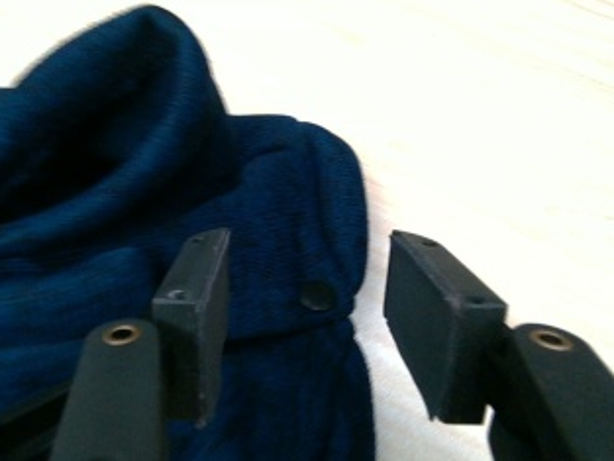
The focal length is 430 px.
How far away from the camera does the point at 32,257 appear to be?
0.152m

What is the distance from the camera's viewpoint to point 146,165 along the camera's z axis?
14.4 cm

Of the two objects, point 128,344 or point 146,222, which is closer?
point 128,344

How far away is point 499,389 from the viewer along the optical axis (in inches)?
2.69

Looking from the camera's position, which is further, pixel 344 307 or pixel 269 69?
pixel 269 69

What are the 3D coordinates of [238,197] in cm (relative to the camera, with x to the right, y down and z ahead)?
(-2.8, -1.3, 17.0)

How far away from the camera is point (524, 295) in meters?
0.176

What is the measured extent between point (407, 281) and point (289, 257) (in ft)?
0.253

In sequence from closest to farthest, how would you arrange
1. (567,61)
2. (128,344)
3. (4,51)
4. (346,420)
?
1. (128,344)
2. (346,420)
3. (4,51)
4. (567,61)

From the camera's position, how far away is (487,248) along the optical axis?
18.5 cm

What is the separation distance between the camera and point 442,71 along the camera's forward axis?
0.763 feet

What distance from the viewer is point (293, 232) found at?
168mm

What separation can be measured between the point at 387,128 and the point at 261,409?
0.470 feet

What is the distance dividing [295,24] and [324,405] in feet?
0.665

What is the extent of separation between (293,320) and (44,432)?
3.85 inches

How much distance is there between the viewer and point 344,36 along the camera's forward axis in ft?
0.787

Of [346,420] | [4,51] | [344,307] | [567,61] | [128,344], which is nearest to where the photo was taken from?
[128,344]

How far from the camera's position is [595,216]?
0.196 meters

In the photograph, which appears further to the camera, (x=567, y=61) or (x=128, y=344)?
(x=567, y=61)

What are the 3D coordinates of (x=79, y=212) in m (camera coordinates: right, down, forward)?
(-0.081, -0.006, 0.145)

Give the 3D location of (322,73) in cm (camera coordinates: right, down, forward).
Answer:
(0.8, -8.2, 22.5)

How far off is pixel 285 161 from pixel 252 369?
0.086m

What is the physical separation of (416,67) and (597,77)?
0.306 ft
